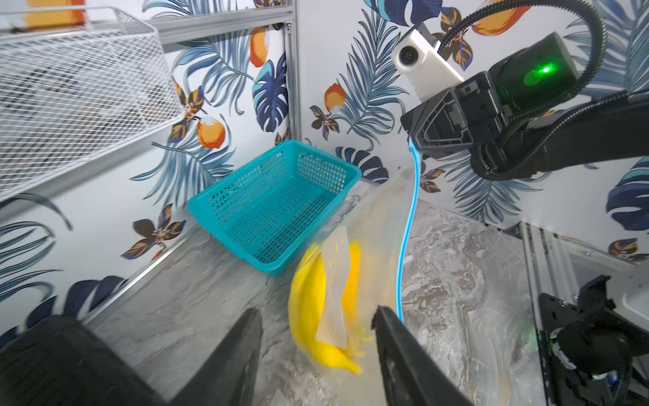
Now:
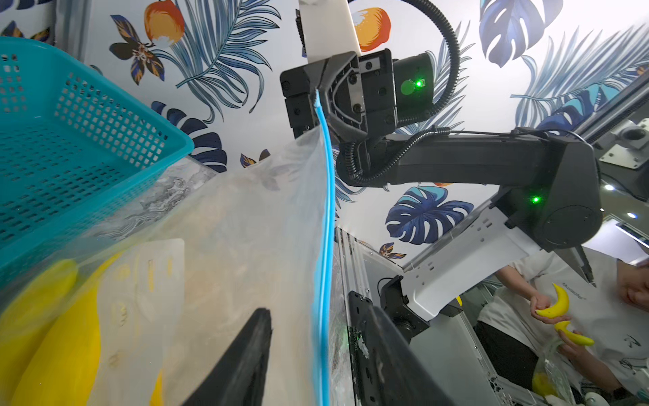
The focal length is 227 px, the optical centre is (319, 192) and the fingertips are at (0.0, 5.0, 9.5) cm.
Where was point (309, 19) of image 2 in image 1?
[412, 75]
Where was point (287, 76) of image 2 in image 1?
[403, 120]
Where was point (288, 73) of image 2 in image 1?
[404, 117]
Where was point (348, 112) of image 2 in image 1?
[447, 134]
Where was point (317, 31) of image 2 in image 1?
[420, 81]
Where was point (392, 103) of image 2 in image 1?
[494, 113]
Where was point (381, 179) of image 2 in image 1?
[524, 170]
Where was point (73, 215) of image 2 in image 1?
[313, 223]
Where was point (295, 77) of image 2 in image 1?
[407, 120]
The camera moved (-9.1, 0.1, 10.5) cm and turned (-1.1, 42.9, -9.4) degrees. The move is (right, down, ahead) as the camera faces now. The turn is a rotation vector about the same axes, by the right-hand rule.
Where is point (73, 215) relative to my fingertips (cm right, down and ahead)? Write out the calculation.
Same point in image 1: (313, 223)
Lens distortion: small, but non-square pixels can throw off triangulation
Depth ~ 21.7 cm
Right of the camera = (x - centre x) * depth / focal length = (73 - 319) * 21.7 / 227 = -23.5 cm
Down from the camera = (y - centre y) * depth / focal length = (215 - 192) * 21.7 / 227 = 2.2 cm
From the fingertips = (right, down, depth) - fingertips = (-23.5, 2.2, 21.7) - (0.0, 5.0, 9.5) = (-23.5, -2.8, 12.2) cm
Between the fingers? no
